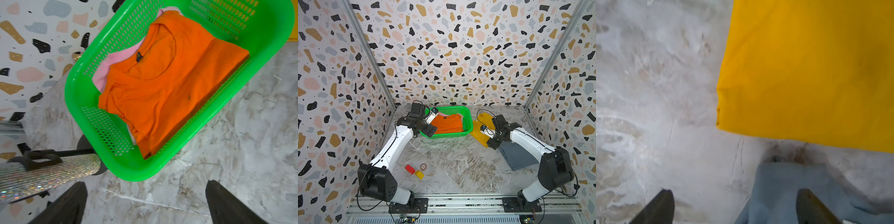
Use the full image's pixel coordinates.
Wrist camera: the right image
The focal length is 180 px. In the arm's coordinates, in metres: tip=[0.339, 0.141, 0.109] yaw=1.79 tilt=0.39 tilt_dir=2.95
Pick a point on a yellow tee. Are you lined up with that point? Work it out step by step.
Yellow tee: at (842, 50)
Going straight down, the gripper lands at: (722, 139)
Offset right in the picture: about 0.118 m
Offset up in the picture: about 0.086 m
Picture right, in the arm's axes = (cos(yaw), sin(yaw)) = (cos(1.79), sin(1.79)) = (-0.217, 0.976)
Picture up, in the arm's axes = (-sin(yaw), cos(yaw)) = (-0.976, -0.217)
Move = offset right * picture right + offset up * picture up = 0.118 * (-0.217, 0.976) + 0.086 * (-0.976, -0.217) = (-0.110, 0.097) m
Goal = tip + move = (0.339, 0.141) + (-0.110, 0.097) = (0.229, 0.238) m
Length of the move = sqrt((-0.110)^2 + 0.097^2) = 0.147 m
Lined up (within 0.02 m)? 0.147 >= 0.02, so no
